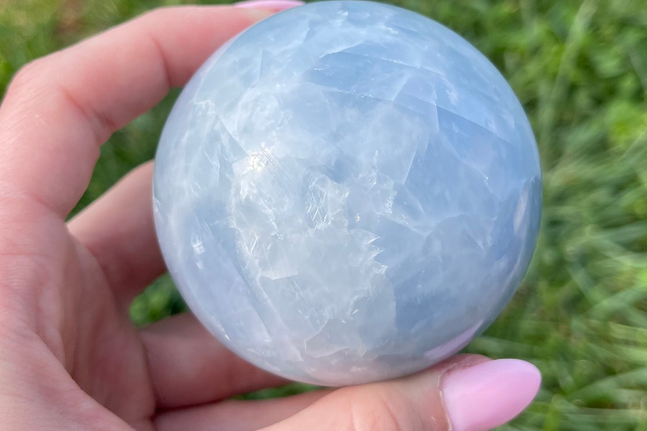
Input: How wide does the hand have to open to take the blue calcite sphere seen at (348, 194)? [centimetres] Leave out the unit.
Output: 6.8
Input: I'd like the distance from the camera to the blue calcite sphere seen at (348, 194). [centimetres] Leave out the unit.
Output: 19.7
